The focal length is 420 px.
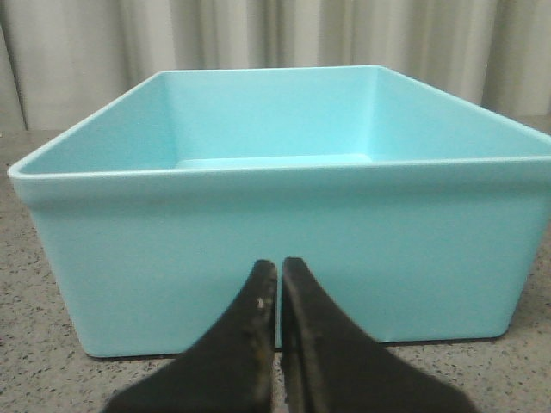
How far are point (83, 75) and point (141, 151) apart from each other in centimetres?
34.5

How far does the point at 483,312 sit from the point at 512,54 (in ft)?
1.952

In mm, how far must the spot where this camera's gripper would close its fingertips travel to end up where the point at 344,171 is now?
75

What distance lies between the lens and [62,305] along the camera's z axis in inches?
10.24

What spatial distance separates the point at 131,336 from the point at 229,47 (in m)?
0.520

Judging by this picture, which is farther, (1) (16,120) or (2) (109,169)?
(1) (16,120)

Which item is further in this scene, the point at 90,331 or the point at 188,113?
the point at 188,113

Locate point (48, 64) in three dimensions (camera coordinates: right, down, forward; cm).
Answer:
(-32.6, -18.0, 61.5)

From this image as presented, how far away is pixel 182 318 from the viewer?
0.675ft

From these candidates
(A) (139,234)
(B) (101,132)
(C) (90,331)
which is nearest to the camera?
(A) (139,234)

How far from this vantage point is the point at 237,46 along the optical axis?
2.086ft

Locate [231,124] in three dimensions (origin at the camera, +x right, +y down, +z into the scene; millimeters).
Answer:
(-50, -73, 473)

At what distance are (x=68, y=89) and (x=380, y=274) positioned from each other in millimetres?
587

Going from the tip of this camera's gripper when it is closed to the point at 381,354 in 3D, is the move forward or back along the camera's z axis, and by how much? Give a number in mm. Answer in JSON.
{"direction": "back", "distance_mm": 50}

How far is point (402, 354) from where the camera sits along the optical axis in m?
0.218

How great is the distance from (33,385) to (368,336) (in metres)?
0.199

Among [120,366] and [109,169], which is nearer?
[120,366]

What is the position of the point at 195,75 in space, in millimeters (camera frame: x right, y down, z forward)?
(-86, -122, 454)

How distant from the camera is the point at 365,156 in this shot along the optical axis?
48.5 centimetres

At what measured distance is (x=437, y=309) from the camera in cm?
21.1

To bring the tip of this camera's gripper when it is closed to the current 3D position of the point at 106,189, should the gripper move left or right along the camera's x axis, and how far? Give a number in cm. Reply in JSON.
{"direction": "left", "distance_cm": 6.8}

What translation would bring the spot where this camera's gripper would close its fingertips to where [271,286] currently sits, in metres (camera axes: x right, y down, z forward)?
(-0.001, -0.012, -0.023)

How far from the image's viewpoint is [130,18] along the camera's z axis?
62.8 centimetres

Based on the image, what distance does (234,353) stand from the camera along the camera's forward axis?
67mm

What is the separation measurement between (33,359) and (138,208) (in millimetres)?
113

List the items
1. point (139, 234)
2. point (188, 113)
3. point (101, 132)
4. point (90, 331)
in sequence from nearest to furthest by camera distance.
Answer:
point (139, 234) → point (90, 331) → point (101, 132) → point (188, 113)

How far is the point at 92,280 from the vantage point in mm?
193
